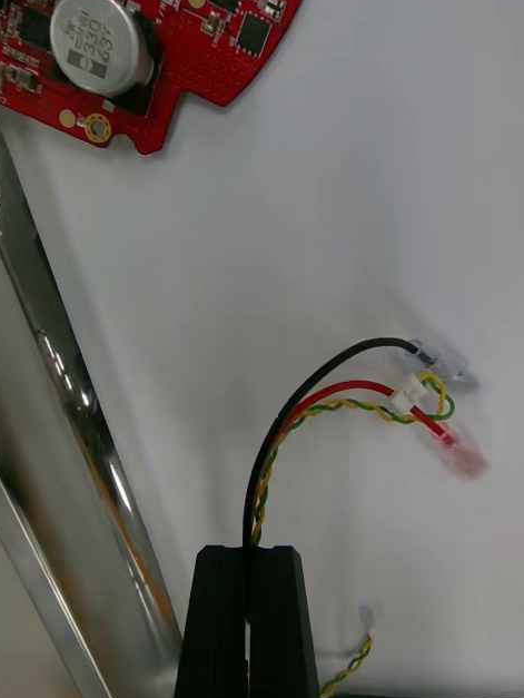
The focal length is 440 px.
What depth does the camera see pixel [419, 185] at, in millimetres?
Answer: 97
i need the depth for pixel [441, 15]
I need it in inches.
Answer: 3.4
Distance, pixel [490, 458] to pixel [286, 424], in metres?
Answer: 0.055
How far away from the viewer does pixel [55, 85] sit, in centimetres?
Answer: 9.3
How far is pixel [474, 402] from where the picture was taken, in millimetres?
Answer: 113
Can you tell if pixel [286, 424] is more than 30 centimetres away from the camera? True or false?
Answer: False
